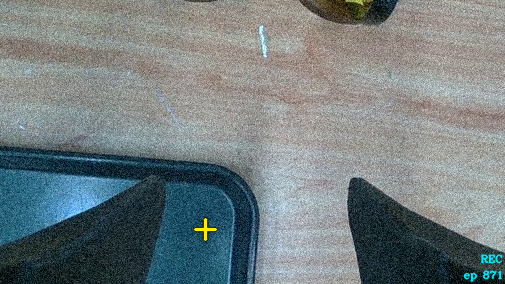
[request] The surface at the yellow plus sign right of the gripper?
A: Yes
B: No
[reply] B
